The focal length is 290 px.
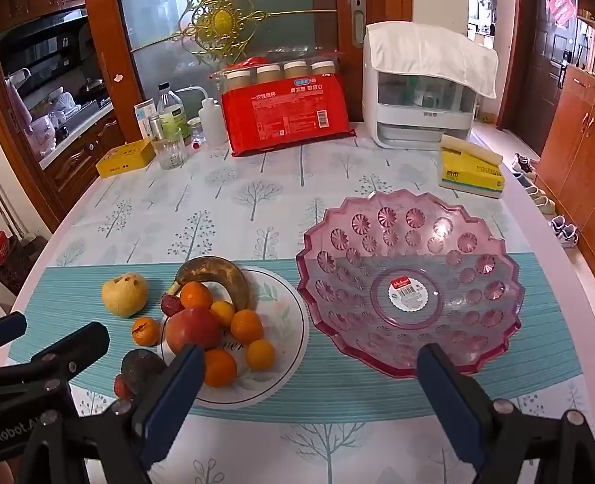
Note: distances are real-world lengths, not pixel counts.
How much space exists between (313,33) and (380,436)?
0.871 metres

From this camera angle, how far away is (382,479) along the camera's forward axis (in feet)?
0.672

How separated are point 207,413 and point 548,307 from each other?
1.619 ft

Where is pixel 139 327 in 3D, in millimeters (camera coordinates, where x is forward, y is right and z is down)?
(317, -203, 105)

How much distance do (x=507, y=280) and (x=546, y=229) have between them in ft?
0.902

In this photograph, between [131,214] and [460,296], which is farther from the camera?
[131,214]

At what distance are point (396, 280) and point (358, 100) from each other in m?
0.550

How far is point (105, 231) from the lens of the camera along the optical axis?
0.527 m

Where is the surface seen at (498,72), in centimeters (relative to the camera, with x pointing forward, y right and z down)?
(219.7, 215.7, -194.0)

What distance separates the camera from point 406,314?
0.336 meters

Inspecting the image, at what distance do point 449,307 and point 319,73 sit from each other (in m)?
0.572

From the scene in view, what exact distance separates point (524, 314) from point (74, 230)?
91.8 centimetres

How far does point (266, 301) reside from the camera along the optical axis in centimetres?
37.4

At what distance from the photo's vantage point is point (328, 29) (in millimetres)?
614

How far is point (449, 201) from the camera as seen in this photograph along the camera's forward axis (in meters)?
0.484

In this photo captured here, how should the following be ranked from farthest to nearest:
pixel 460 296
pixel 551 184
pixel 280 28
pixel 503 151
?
pixel 503 151, pixel 551 184, pixel 280 28, pixel 460 296

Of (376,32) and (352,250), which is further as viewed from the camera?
(376,32)

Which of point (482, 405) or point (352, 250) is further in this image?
point (352, 250)

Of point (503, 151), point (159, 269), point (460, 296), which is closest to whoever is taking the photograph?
point (460, 296)

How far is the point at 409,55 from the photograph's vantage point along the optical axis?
17.86 inches

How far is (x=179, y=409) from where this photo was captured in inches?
3.31

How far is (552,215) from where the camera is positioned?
4.818ft

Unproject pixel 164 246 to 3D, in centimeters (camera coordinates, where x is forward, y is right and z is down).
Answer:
(47.0, -23.3, 0.5)
